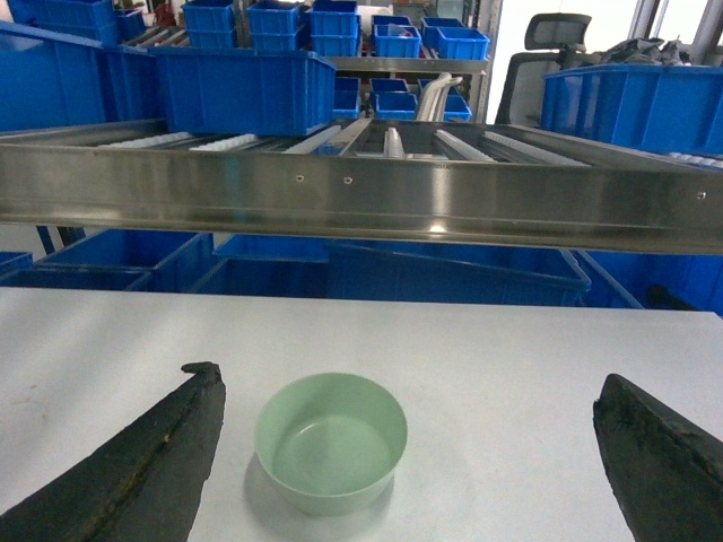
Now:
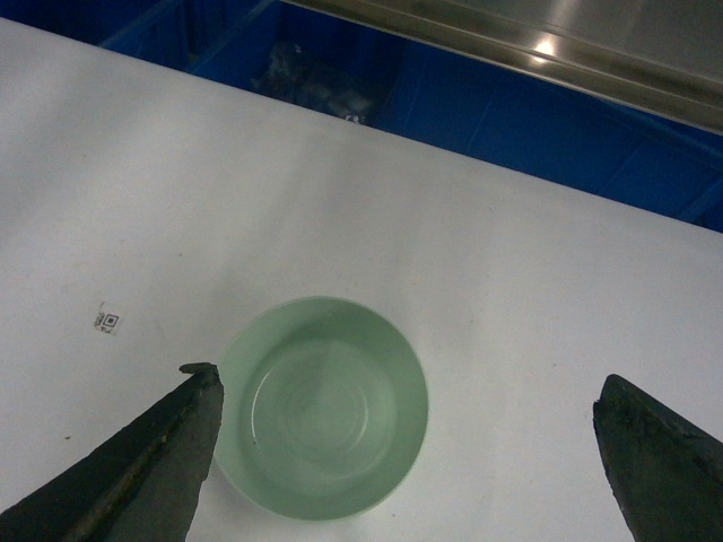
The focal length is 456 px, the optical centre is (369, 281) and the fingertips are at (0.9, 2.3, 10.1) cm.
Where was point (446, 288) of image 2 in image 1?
[398, 371]
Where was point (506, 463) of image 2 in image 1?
[476, 464]
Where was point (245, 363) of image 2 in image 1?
[276, 424]
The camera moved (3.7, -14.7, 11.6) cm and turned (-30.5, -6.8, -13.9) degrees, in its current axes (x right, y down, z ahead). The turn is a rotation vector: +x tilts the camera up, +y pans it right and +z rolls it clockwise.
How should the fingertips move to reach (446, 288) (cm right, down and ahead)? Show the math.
In image 1: (398, 371)
Lens distortion: small
Without the rotation = (398, 371) rotated by (30.5, 6.8, 13.9) degrees = (463, 135)
Disparity in y = 135 - 288 = -153 px
Pixels from centre = 135 - 281 = -146 px
Depth = (focal length * move down - pixels from centre * move ahead) / disparity = (456 * (-14.7) - (-146) * 11.6) / (-153) = (-6703.2 - (-1693.6)) / (-153) = -5009.6 / (-153) = 32.7 cm
Right of the camera = (x - centre x) * depth / focal length = (446 - 369) * 32.7 / 456 = 5.5 cm
Down from the camera = (y - centre y) * depth / focal length = (288 - 281) * 32.7 / 456 = 0.5 cm
Offset = (right, down, depth) - fingertips = (5.5, 0.5, 32.7) - (0.9, 2.3, 10.1) = (4.6, -1.8, 22.6) cm
Would the fingertips close on that exact spot? no
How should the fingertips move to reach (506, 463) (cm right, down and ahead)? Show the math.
In image 1: (476, 464)
Lens distortion: small
Without the rotation = (476, 464) rotated by (30.5, 6.8, 13.9) degrees = (508, 241)
Disparity in y = 241 - 463 = -222 px
Pixels from centre = 241 - 281 = -40 px
Depth = (focal length * move down - pixels from centre * move ahead) / disparity = (456 * (-14.7) - (-40) * 11.6) / (-222) = (-6703.2 - (-464)) / (-222) = -6239.2 / (-222) = 28.1 cm
Right of the camera = (x - centre x) * depth / focal length = (506 - 369) * 28.1 / 456 = 8.4 cm
Down from the camera = (y - centre y) * depth / focal length = (463 - 281) * 28.1 / 456 = 11.2 cm
Offset = (right, down, depth) - fingertips = (8.4, 11.2, 28.1) - (0.9, 2.3, 10.1) = (7.5, 8.9, 18.0) cm
Would the fingertips close on that exact spot? no
